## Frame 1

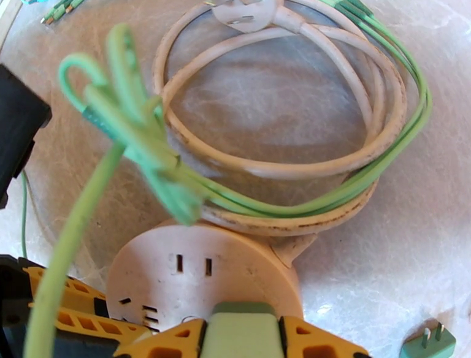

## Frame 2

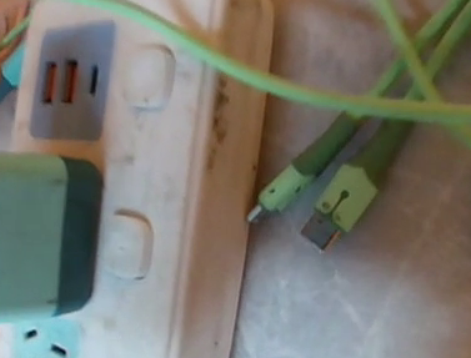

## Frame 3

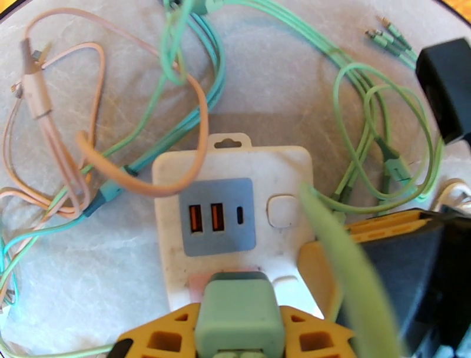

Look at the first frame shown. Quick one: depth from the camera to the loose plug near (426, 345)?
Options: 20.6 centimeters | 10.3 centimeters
10.3 centimeters
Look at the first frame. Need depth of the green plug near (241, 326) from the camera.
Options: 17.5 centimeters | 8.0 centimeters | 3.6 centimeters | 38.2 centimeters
8.0 centimeters
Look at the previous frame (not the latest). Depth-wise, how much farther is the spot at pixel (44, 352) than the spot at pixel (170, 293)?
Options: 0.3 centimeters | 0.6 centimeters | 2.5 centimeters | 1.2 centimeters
2.5 centimeters
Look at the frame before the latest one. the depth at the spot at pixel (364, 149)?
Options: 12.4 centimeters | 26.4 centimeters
12.4 centimeters
